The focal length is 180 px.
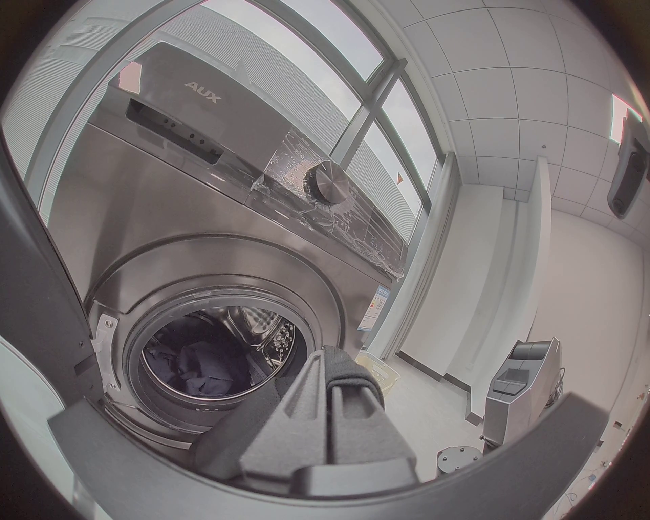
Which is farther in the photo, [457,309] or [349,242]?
[457,309]

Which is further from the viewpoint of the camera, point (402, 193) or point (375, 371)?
point (402, 193)

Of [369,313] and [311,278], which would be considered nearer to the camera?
[311,278]

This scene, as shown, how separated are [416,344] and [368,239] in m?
2.366

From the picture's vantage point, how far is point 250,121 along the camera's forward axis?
0.149m

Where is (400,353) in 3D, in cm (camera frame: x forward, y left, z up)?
(210.6, -103.3, -128.0)

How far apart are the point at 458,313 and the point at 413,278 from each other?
2.832 feet

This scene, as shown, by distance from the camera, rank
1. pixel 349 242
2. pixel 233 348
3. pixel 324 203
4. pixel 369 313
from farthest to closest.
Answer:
pixel 233 348 > pixel 369 313 > pixel 349 242 > pixel 324 203

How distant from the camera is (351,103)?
3.493ft

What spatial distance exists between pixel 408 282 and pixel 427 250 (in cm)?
42.6

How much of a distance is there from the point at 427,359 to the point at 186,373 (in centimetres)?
247.8

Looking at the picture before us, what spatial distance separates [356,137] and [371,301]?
3.633 feet

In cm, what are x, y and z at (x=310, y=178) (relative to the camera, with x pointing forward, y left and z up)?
(20.8, 1.7, 10.1)

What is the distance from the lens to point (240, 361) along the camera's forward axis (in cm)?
45.2

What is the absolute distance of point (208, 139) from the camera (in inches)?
5.06

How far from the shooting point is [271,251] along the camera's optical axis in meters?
0.215

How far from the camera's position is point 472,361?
163.1 centimetres

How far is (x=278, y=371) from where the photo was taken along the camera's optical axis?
0.361 meters

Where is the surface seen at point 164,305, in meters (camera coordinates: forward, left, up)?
(0.149, 0.177, -0.050)

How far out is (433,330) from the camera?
1.954 metres

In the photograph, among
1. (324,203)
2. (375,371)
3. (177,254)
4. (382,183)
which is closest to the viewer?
(177,254)

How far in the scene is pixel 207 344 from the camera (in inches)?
15.80

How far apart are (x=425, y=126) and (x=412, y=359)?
2.938 metres
